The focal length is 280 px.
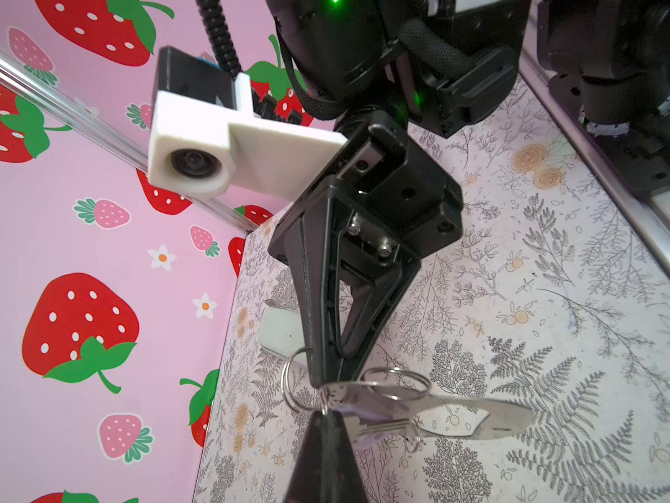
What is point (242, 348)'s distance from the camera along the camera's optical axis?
606 millimetres

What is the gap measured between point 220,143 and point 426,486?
34.3 cm

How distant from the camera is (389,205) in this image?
0.14m

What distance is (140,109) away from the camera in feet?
2.04

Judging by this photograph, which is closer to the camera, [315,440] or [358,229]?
[315,440]

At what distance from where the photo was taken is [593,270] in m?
0.27

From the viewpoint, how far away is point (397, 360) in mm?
360

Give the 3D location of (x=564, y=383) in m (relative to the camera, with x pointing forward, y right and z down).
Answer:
(0.249, 0.204, 0.110)

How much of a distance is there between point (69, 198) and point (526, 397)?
821mm

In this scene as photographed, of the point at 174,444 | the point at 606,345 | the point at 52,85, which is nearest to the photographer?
the point at 606,345

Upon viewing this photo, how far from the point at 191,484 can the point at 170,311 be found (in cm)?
33.4

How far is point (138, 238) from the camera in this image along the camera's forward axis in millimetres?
641

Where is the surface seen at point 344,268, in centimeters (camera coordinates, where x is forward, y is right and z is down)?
(15.2, 0.5, 0.9)

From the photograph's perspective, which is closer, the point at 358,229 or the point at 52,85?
the point at 358,229

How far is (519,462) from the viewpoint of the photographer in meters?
0.24

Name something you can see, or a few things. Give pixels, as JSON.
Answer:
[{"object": "keyring", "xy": [507, 414]}]

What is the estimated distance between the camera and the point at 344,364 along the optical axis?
4.58 inches

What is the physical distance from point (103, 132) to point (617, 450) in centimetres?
95.0
